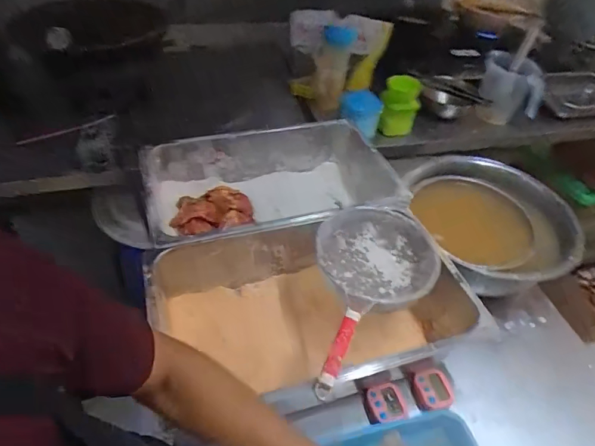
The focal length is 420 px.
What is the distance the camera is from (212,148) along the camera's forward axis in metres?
1.012

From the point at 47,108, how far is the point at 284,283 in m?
0.937

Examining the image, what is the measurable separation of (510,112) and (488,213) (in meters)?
0.501

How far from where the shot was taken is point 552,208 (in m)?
0.947

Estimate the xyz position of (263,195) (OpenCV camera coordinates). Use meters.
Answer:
(-0.092, -0.074, 1.128)

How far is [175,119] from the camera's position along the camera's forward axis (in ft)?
4.944

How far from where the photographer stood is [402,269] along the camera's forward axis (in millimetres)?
842

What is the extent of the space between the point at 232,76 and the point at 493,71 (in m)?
0.838

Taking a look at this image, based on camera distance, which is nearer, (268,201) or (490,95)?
(268,201)

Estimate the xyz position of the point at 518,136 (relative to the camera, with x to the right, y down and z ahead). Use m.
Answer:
(0.710, -0.276, 1.351)

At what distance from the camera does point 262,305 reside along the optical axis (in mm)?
845

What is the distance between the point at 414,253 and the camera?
0.838 meters

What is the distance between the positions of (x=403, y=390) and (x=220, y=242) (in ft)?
1.372

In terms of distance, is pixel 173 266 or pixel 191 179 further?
pixel 191 179

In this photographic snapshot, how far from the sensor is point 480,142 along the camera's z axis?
1.380 meters

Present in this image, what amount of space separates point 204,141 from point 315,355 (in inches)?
21.59

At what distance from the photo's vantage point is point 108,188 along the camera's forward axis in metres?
1.100

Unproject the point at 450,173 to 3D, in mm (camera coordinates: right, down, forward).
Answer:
(362, -116, 999)

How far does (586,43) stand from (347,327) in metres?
1.566

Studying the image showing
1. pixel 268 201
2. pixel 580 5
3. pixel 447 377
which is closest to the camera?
pixel 447 377

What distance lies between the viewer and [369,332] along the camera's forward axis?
82.5 centimetres

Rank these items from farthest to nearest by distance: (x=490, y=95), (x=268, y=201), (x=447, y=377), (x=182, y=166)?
(x=490, y=95) → (x=268, y=201) → (x=182, y=166) → (x=447, y=377)

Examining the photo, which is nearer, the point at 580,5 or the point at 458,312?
the point at 458,312
